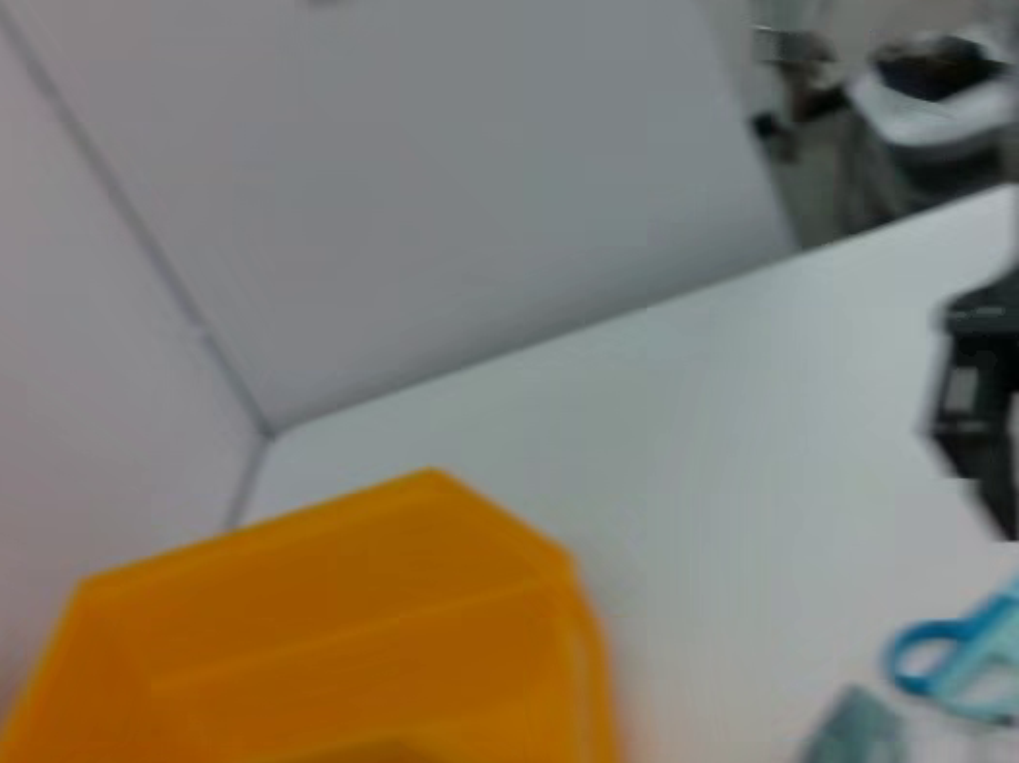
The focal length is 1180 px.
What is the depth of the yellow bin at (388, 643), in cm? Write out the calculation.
True size ≈ 22.8 cm
Opposite edges: (55, 637), (599, 637)
Size in the image = 599 − 55 = 544 px
Distance = focal length × true size / size in the image = 1180 × 22.8 / 544 = 49.5 cm
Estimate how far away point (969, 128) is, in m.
1.802
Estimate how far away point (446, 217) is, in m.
0.798
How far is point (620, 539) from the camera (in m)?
0.587
